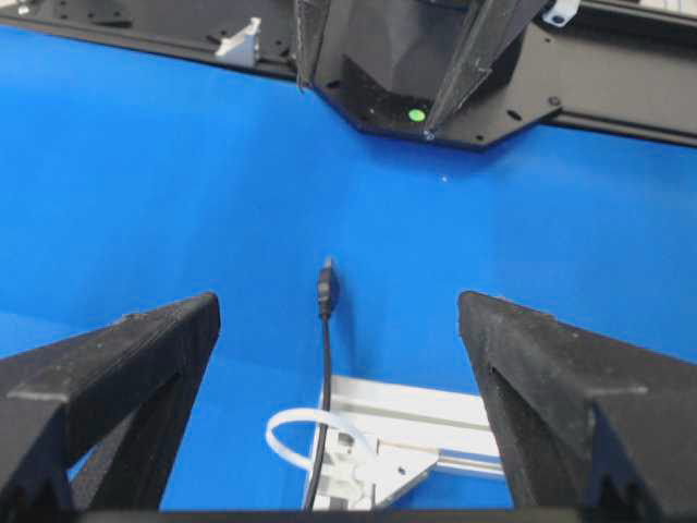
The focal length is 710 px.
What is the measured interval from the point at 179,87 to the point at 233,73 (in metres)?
0.037

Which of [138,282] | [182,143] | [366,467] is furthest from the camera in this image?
[182,143]

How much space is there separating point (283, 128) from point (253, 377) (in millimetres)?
166

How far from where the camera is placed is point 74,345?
11.3 centimetres

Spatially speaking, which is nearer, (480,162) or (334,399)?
(334,399)

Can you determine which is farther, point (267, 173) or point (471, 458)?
point (267, 173)

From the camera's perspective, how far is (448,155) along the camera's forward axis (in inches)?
17.03

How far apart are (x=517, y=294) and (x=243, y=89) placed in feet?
0.702

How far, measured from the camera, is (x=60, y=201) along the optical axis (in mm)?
391

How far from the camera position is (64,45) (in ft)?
1.507

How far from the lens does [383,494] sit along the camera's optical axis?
293 mm

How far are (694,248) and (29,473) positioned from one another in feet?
1.341

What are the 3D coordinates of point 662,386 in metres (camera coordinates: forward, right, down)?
(0.093, 0.042, 0.015)

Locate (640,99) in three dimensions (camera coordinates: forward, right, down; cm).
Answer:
(47.2, 19.8, -11.5)

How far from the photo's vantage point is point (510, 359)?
0.121 metres

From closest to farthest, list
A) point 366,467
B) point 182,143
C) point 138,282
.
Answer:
point 366,467 → point 138,282 → point 182,143

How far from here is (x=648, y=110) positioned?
0.467m

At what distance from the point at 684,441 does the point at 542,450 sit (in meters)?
0.044

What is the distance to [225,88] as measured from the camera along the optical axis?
449 mm

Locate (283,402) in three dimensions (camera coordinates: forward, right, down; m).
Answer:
(0.339, -0.029, 0.063)

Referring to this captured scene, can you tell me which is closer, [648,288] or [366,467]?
[366,467]

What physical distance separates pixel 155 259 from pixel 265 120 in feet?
0.388

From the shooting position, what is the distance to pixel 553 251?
0.399 meters
